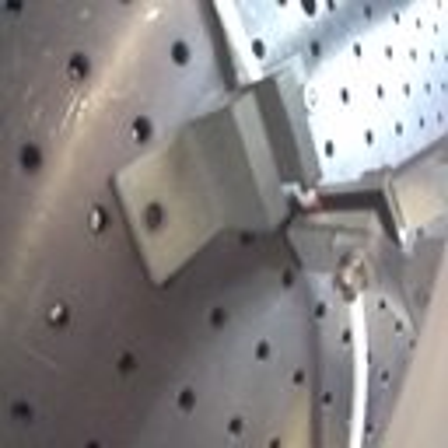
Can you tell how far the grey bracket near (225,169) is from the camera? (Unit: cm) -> Approximately 10.7 cm
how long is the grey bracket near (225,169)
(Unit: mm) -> Approximately 58 mm
